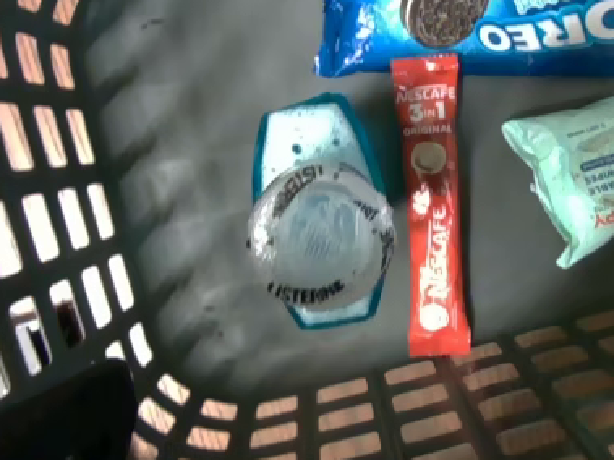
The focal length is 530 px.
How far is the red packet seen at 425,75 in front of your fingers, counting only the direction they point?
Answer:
Roughly 18.9 cm
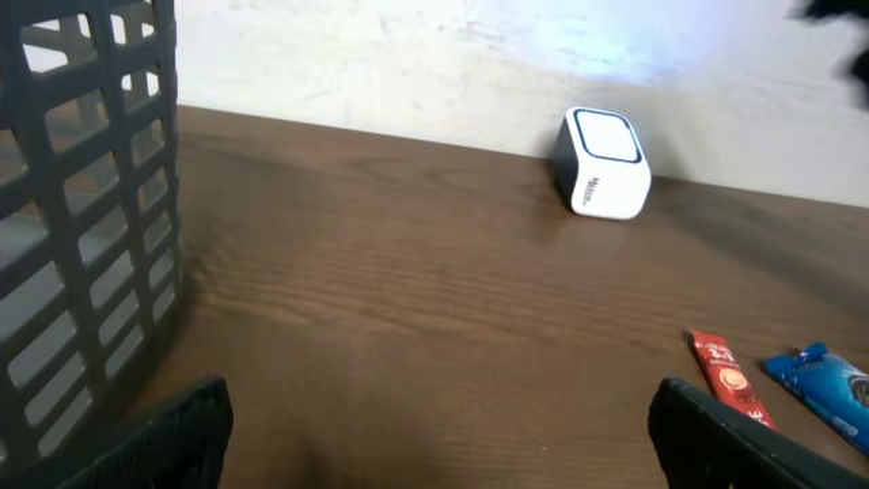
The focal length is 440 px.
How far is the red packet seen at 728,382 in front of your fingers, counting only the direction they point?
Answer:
Roughly 16.7 cm
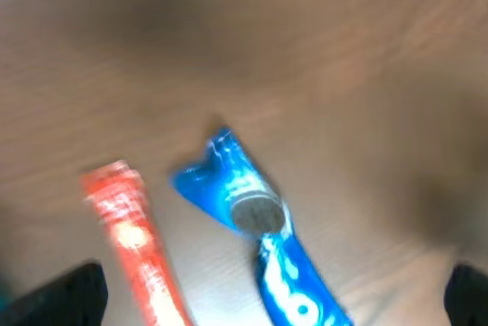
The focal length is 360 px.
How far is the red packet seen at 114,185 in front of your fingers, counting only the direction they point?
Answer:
Roughly 16.2 cm
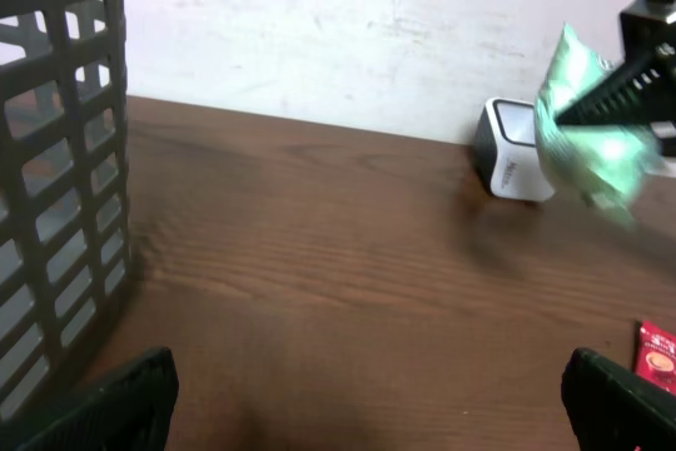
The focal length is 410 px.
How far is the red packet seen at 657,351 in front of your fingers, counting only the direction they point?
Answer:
Roughly 18.2 cm
